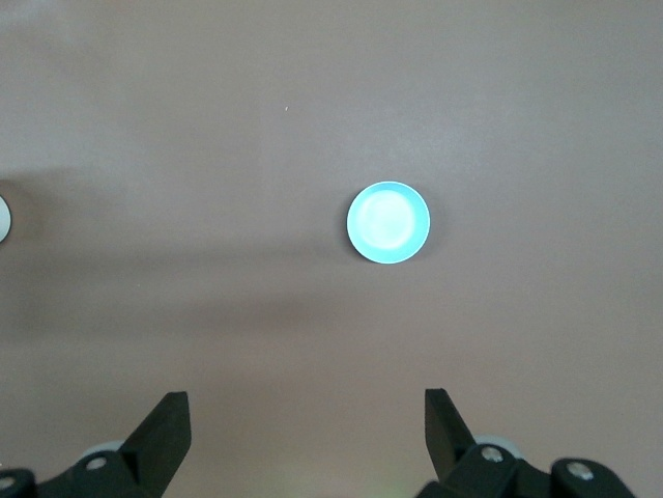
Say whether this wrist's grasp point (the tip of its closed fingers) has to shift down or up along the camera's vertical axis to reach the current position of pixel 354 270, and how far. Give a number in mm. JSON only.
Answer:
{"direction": "up", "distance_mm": 29}

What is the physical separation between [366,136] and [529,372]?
46.4 centimetres

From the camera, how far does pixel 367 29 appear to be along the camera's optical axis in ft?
1.911

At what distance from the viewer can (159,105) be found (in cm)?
60.9

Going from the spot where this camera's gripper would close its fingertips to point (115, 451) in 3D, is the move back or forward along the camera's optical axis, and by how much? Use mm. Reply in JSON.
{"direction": "back", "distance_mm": 54}

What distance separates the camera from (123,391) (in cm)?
68.2

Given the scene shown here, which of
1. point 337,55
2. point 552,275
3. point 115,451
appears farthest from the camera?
point 552,275

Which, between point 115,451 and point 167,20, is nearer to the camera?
point 115,451

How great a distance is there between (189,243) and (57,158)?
0.245m

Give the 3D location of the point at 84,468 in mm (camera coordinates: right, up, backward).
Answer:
(-64, -56, -102)

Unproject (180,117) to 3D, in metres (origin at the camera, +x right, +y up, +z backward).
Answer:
(-0.235, 0.203, -0.611)

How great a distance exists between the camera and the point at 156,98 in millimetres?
608

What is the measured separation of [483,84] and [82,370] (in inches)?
31.36

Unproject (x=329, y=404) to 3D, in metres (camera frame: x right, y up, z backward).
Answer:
(-0.007, -0.258, -0.672)

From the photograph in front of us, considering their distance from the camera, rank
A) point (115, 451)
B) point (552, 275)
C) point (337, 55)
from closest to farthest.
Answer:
1. point (115, 451)
2. point (337, 55)
3. point (552, 275)

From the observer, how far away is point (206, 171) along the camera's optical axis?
0.622m

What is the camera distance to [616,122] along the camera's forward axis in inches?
23.18

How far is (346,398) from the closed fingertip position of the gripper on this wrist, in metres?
0.541

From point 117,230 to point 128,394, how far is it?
282mm

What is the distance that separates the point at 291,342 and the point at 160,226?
0.282 meters

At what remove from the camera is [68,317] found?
2.185ft

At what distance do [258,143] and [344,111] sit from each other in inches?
5.48

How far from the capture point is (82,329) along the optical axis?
668 millimetres

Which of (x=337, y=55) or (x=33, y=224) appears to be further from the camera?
(x=33, y=224)

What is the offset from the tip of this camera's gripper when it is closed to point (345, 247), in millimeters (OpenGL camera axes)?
(29, 65, -469)

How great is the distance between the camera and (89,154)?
0.624m

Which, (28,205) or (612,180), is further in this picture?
(28,205)
